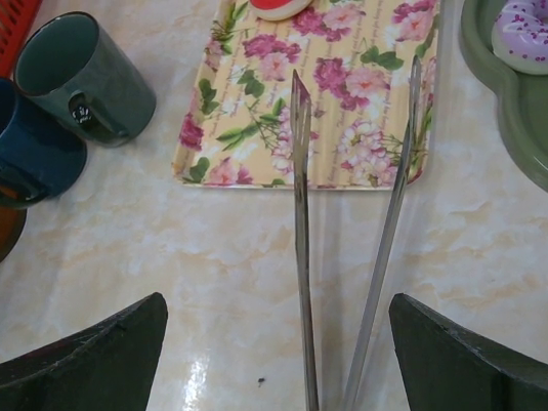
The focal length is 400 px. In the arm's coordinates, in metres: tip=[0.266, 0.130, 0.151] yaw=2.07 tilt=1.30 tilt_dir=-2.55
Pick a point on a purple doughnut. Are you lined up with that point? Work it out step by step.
Purple doughnut: pixel (542, 31)
Spot straight below the gripper: (345, 357)
Offset right in the picture ≈ 0.153 m
Offset up in the picture ≈ 0.199 m
Picture right, in the arm's axes = (cos(yaw), sin(yaw)) = (cos(2.07), sin(2.07)) = (-0.479, 0.878)
Picture up, in the arm's axes = (-sin(yaw), cos(yaw)) = (-0.878, -0.479)
Move = offset right · picture right + offset up · picture up = 0.153 · (-0.479, 0.878) + 0.199 · (-0.878, -0.479) = (-0.248, 0.039) m
New position = tip + move = (0.266, 0.130) + (-0.248, 0.039) = (0.018, 0.169) m
Length of the move = √((-0.248)² + 0.039²) = 0.251 m
Lined up (within 0.02 m)? 0.251 ≥ 0.02, so no
